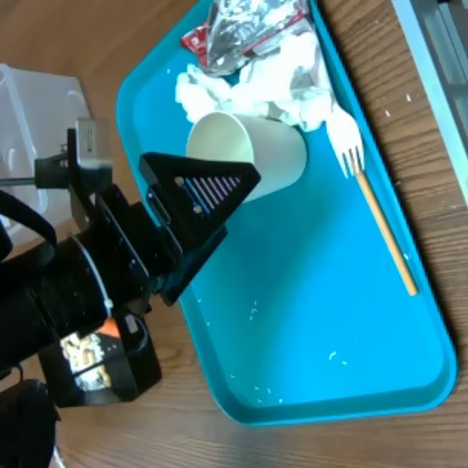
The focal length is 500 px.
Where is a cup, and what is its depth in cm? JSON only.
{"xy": [230, 137], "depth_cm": 40.2}
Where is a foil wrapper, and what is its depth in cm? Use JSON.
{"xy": [261, 11], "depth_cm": 40.3}
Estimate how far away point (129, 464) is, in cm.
75.1
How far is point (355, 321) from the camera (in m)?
0.437
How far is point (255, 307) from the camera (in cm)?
51.1
